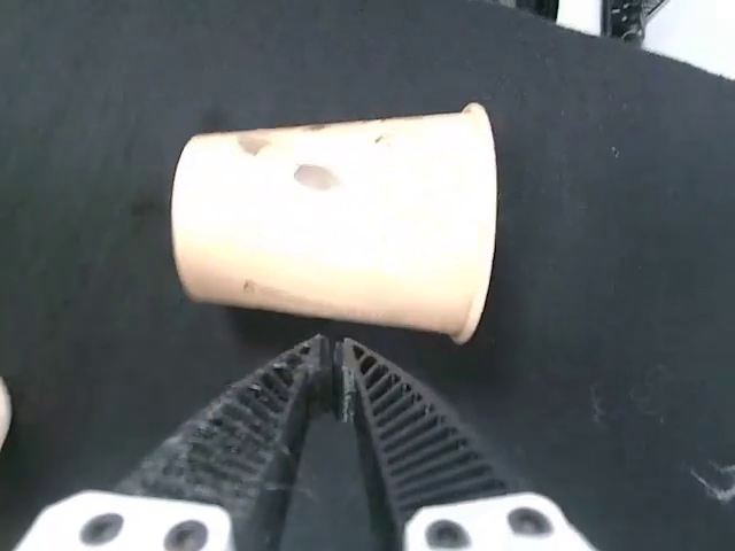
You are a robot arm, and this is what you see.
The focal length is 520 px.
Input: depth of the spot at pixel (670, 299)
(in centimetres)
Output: Close to 20.4 centimetres.
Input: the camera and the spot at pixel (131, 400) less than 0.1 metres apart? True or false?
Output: false
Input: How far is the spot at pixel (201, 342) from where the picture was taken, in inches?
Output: It's about 7.1 inches away.
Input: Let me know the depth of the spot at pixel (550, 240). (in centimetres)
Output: The spot at pixel (550, 240) sits about 20.2 centimetres away.
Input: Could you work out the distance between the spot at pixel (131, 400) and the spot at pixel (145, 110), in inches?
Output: Roughly 4.0 inches.
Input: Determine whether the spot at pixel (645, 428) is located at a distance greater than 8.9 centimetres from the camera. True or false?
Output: true
